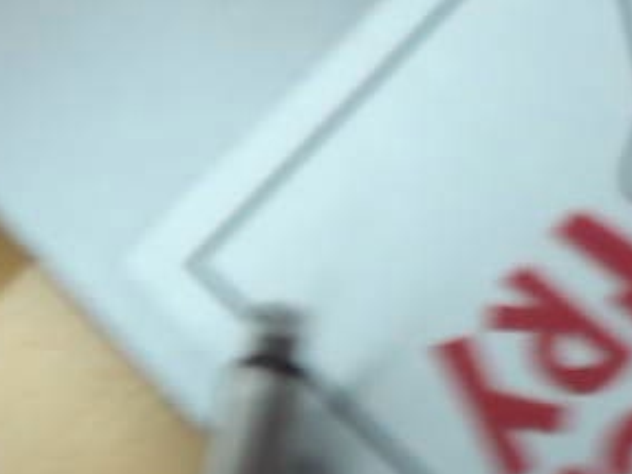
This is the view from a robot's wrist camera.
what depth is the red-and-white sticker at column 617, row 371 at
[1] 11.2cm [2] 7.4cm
1
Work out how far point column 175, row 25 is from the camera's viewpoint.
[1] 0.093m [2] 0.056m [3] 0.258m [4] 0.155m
4
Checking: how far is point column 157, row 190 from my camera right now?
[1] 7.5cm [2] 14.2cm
2
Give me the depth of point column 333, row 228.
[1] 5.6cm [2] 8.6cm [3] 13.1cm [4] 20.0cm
3
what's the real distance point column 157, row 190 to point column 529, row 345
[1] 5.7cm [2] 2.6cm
1
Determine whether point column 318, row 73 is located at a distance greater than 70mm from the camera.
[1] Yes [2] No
1
